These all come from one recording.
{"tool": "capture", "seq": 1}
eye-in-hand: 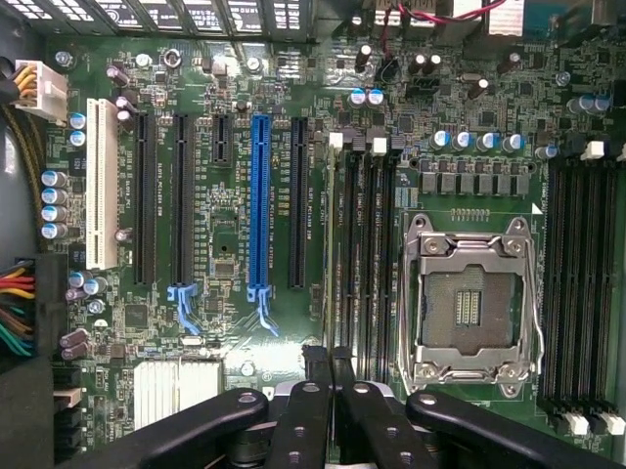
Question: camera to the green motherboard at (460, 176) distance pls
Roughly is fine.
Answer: 8 inches

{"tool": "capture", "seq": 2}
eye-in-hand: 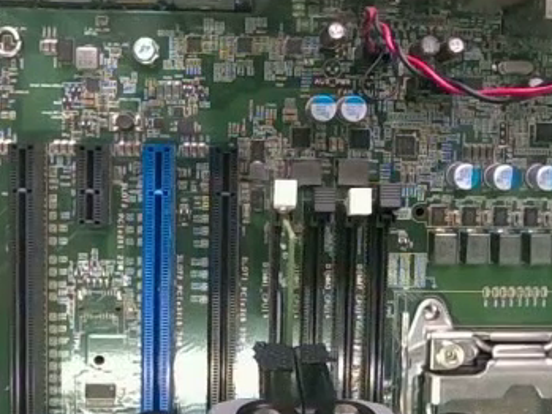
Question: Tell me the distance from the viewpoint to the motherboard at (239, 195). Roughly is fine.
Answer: 8 inches

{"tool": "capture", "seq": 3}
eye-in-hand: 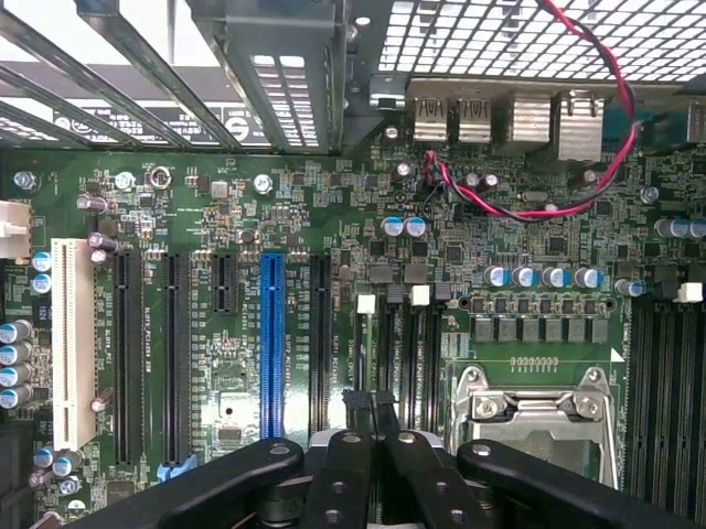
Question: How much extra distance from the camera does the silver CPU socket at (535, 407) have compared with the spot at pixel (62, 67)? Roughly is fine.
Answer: 3 inches

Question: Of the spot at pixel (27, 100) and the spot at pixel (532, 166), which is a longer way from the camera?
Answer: the spot at pixel (532, 166)

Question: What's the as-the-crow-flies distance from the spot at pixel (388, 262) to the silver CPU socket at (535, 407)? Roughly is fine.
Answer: 4 inches

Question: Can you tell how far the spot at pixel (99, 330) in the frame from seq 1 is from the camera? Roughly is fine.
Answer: 8 inches

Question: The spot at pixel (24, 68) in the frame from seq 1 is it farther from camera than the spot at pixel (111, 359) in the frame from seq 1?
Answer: no

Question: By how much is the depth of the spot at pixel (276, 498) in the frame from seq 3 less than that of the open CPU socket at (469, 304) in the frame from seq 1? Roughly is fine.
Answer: 5 inches

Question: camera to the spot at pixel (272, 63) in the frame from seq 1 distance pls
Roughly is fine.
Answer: 8 inches

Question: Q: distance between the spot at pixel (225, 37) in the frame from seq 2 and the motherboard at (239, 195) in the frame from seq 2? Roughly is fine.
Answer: 2 inches

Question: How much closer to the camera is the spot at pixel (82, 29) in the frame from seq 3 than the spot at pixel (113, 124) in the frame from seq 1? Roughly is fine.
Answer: 4 inches

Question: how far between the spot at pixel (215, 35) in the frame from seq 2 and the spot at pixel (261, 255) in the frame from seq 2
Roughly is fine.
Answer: 3 inches

